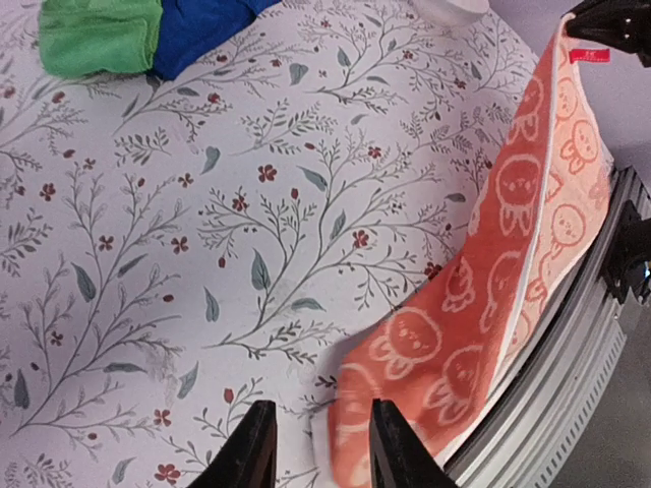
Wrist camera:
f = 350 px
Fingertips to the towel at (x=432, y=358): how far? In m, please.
approximately 0.175 meters

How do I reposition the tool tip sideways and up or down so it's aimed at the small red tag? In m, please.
0.241 meters right, then 0.144 meters up

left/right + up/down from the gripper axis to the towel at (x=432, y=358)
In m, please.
0.083 meters right, then 0.098 meters down

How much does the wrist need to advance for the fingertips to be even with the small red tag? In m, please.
approximately 0.226 meters

